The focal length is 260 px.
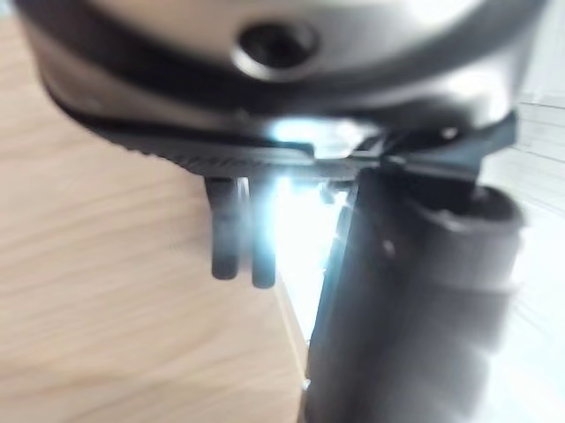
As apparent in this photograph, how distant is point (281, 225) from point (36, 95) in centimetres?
8.9

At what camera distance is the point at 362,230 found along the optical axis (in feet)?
0.198

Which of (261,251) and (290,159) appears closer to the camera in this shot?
(290,159)

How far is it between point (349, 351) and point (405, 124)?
0.054 m

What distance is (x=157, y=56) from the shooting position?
0.038m

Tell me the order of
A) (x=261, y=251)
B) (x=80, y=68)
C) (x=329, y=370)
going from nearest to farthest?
(x=80, y=68) → (x=329, y=370) → (x=261, y=251)

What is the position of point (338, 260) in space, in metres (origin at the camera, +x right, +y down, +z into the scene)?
(0.011, 0.008, 0.064)

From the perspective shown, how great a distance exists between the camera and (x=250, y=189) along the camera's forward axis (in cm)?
10.3

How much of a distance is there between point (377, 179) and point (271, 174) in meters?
0.025

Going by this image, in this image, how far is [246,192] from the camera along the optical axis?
0.102 m

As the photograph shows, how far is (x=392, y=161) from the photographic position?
0.201 ft

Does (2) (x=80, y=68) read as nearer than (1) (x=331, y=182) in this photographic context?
Yes

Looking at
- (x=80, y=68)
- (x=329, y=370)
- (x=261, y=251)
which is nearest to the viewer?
(x=80, y=68)

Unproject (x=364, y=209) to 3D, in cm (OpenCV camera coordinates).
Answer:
(1.6, -0.4, 6.1)

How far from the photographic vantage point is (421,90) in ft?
0.176

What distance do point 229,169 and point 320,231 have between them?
39mm

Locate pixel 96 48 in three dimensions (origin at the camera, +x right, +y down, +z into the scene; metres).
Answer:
(-0.028, -0.025, 0.036)

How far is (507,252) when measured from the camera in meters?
0.055

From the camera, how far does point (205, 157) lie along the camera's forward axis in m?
0.056

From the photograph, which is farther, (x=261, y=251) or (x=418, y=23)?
(x=261, y=251)

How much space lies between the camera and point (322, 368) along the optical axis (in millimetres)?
69

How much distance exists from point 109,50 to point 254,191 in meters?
0.067
